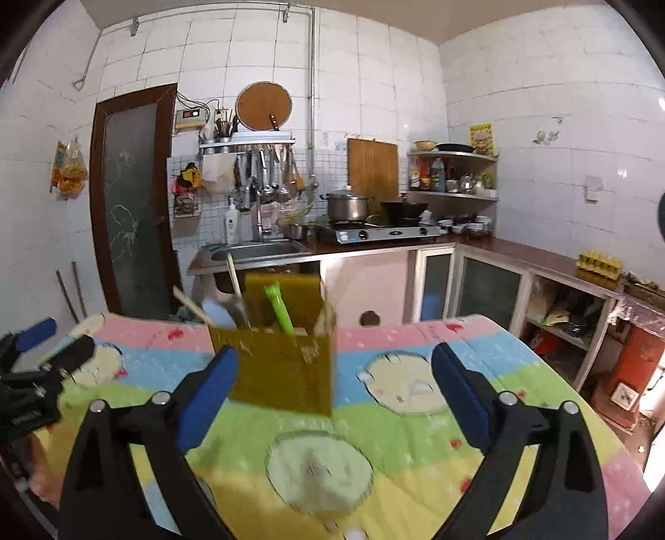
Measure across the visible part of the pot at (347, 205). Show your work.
Actual span ≈ 23.2 cm
Edge pixels: (327, 203), (368, 204)
Apparent span = √((368 − 327)² + (204 − 203)²) = 41 px
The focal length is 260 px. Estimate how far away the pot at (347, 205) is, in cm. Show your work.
Depth = focal length × actual span ÷ apparent span = 260 × 23.2 ÷ 41 = 147.1 cm
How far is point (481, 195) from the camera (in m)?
1.66
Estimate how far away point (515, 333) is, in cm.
115.4
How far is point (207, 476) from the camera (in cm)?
19.0
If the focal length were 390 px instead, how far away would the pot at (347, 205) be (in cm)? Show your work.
Depth = focal length × actual span ÷ apparent span = 390 × 23.2 ÷ 41 = 220.7 cm
